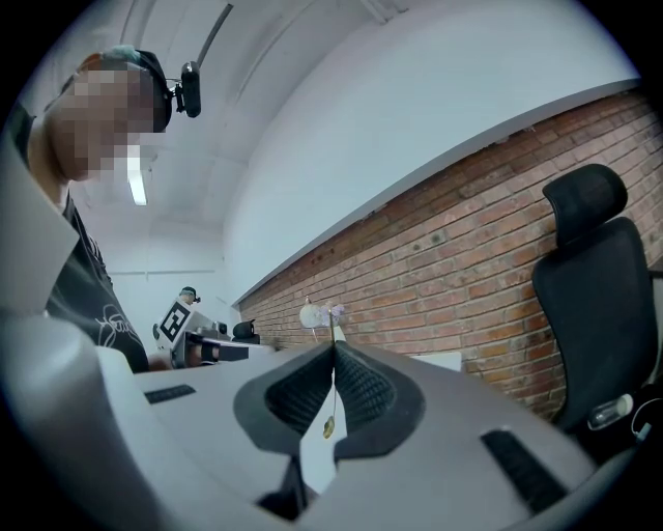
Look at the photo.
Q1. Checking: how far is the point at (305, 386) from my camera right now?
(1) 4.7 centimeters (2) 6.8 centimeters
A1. 2

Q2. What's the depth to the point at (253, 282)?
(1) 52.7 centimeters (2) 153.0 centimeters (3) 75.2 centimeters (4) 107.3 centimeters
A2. 2

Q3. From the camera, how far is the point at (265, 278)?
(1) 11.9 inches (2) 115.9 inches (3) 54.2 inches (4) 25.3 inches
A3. 3

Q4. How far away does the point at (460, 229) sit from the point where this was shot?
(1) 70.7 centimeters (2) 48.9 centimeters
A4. 2

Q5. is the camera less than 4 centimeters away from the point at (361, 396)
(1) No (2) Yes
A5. 1

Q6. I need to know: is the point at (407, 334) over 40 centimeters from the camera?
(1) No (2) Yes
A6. 2

